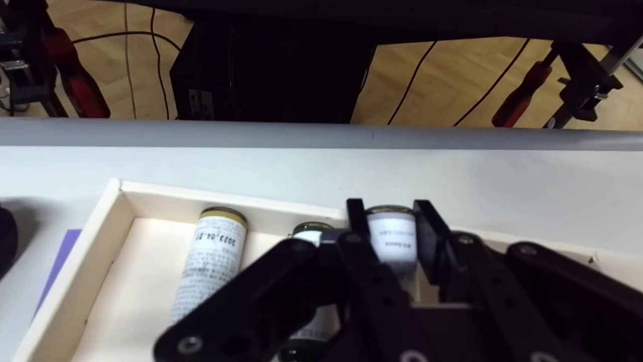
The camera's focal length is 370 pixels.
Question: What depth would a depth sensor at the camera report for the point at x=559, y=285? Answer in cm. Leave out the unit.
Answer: 10.7

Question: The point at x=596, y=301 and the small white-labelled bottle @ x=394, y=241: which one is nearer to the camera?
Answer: point at x=596, y=301

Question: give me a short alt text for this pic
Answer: black gripper handling small labelled containers

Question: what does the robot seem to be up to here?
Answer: it seems to be picking up or placing a small container in a shallow box.

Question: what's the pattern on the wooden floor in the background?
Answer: herringbone-style parquet

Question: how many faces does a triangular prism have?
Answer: five

